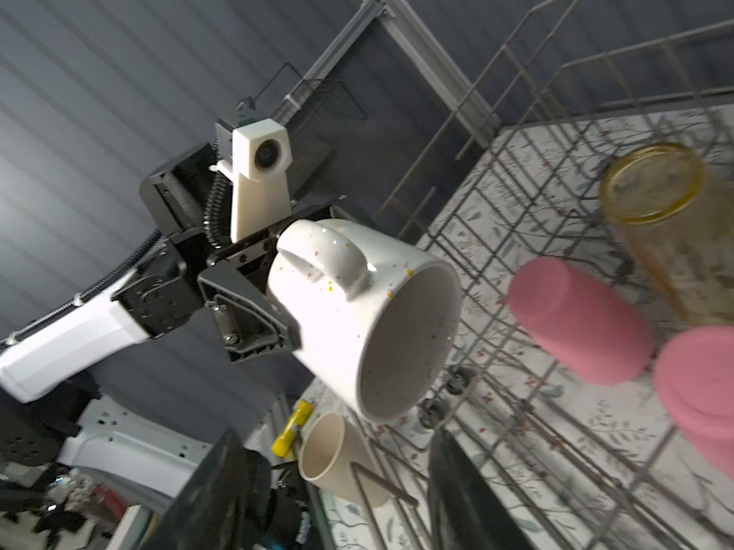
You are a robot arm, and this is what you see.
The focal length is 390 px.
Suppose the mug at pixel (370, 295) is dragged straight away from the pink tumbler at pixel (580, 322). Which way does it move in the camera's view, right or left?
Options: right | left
left
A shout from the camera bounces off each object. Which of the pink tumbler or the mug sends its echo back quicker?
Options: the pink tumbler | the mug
the mug
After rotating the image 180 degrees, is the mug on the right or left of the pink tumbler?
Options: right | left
right
